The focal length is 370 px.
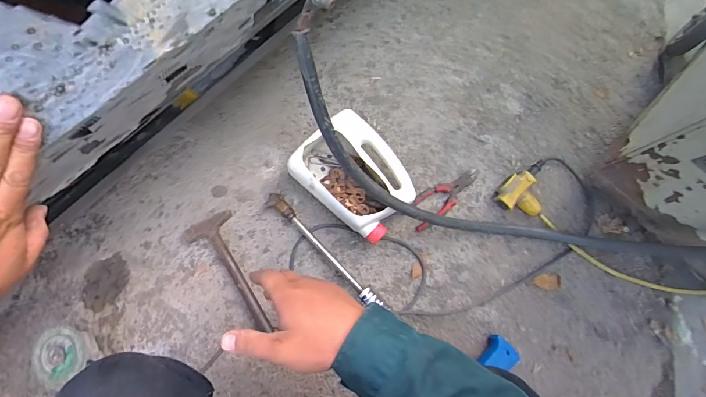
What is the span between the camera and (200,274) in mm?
723

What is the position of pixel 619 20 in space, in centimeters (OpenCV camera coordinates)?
(64.1, -42.9, 88.3)

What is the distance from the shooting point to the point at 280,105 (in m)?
0.812

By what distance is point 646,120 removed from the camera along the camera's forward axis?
693 millimetres

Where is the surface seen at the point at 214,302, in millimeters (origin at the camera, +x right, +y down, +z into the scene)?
(-268, 202, 711)

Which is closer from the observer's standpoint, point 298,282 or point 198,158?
point 298,282

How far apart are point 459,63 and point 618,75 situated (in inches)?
14.41

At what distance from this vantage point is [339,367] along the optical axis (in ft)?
1.070

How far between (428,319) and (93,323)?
64.2cm

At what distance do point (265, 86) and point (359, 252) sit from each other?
41.9 centimetres

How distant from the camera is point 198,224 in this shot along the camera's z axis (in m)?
0.715

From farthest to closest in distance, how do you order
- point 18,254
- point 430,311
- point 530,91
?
point 530,91 > point 430,311 > point 18,254

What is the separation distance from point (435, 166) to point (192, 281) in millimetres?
548

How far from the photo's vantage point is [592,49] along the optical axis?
863mm

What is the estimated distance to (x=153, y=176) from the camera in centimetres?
75.6

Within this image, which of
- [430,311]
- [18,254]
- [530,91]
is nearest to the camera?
[18,254]

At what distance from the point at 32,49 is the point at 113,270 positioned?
56.8cm

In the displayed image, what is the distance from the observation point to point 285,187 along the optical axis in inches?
30.17

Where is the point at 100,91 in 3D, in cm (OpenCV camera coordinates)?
(-22.4, -9.5, 32.5)

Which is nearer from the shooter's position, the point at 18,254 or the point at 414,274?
the point at 18,254

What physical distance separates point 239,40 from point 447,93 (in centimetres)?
51.4

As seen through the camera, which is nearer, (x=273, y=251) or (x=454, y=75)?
(x=273, y=251)

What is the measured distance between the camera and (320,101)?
518mm
